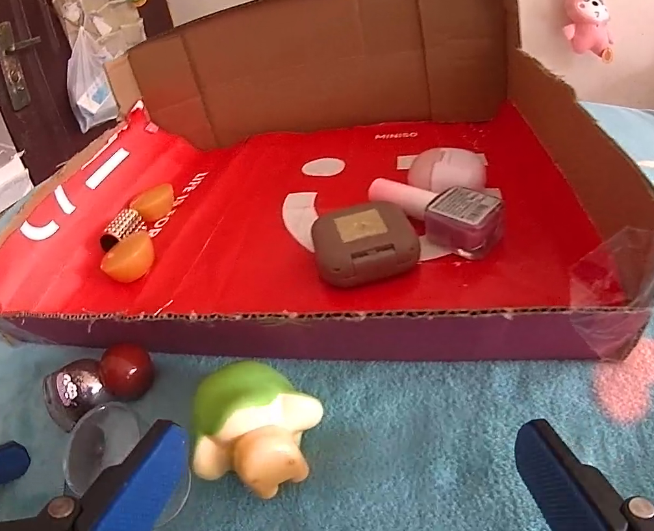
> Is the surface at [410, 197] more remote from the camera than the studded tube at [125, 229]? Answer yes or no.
No.
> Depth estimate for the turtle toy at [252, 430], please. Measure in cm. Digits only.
11.2
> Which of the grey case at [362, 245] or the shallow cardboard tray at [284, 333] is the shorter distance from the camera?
shallow cardboard tray
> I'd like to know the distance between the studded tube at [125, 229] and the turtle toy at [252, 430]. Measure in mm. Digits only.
197
